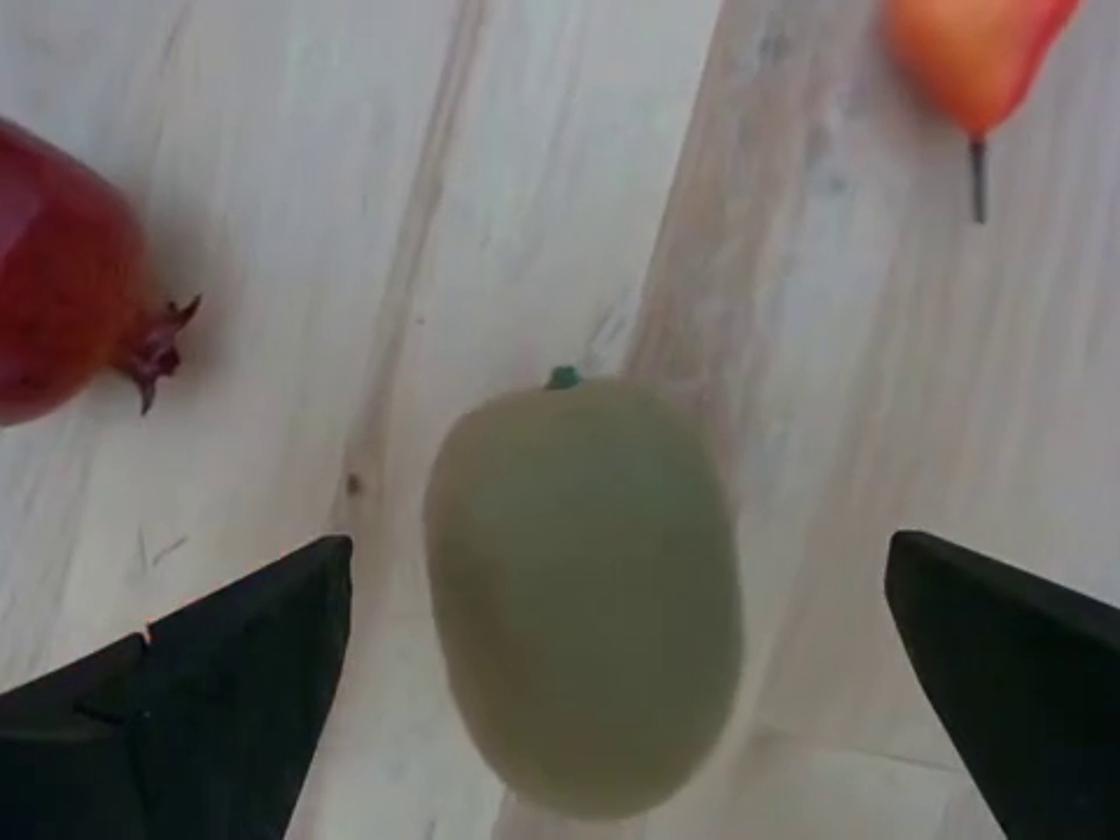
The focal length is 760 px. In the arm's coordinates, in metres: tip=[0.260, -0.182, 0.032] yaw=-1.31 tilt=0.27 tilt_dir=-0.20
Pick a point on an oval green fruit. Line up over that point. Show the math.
Oval green fruit: pixel (586, 591)
Spot straight below the gripper: (616, 559)
Gap right in the picture ≈ -0.005 m
Gap up in the picture ≈ -0.004 m
Picture right, in the arm's axes = (cos(yaw), sin(yaw)) = (cos(-1.31), sin(-1.31)) = (0.258, -0.966)
Picture up, in the arm's axes = (-sin(yaw), cos(yaw)) = (0.966, 0.258)
Move = gap right × picture right + gap up × picture up = -0.005 × (0.258, -0.966) + (-0.004) × (0.966, 0.258) = (-0.005, 0.004) m
Target = tip + move = (0.260, -0.182) + (-0.005, 0.004) = (0.255, -0.178) m
Distance to move = √((-0.005)² + 0.004²) = 0.006 m
Already lined up (within 0.02 m)? 0.006 < 0.02, so yes
